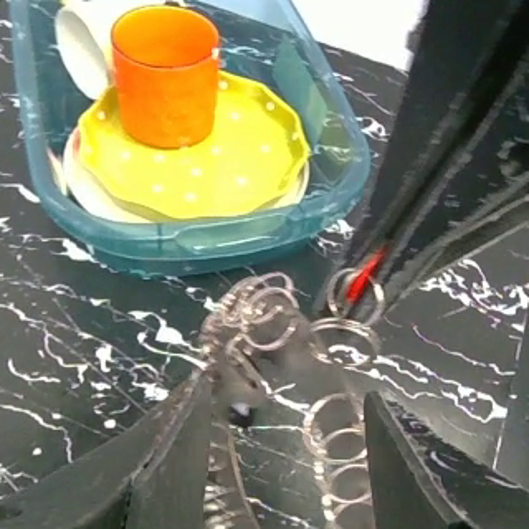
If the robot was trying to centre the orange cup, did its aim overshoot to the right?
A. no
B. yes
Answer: B. yes
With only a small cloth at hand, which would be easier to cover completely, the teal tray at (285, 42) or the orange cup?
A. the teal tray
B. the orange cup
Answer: B. the orange cup
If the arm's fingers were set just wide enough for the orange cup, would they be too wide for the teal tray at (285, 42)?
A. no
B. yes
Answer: A. no
